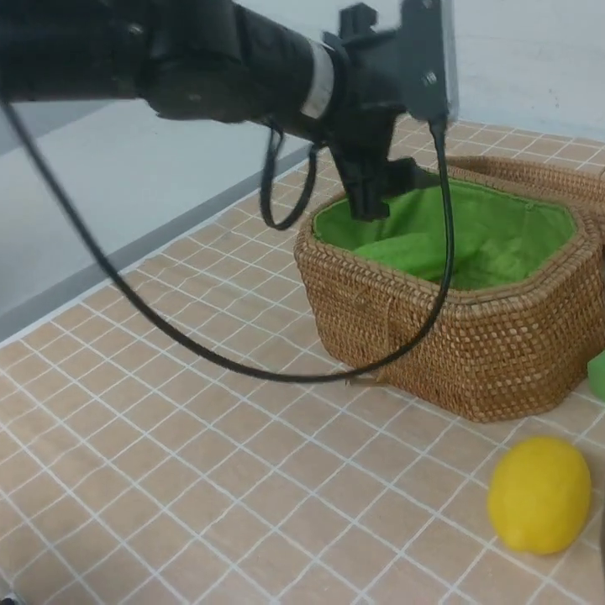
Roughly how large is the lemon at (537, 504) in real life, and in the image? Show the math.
Actual size ≈ 7.7 cm
Endpoints: (530, 552), (549, 437)
Size in pixels = √((549 − 530)² + (552 − 437)²) = 117 px
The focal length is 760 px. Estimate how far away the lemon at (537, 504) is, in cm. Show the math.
Depth = focal length × actual size ÷ size in pixels = 760 × 7.7 ÷ 117 = 50.0 cm
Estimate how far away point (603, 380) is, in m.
0.60
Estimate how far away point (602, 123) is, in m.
0.99
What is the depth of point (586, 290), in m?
0.58
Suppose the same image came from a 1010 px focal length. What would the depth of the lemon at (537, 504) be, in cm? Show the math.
Depth = focal length × actual size ÷ size in pixels = 1010 × 7.7 ÷ 117 = 66.5 cm
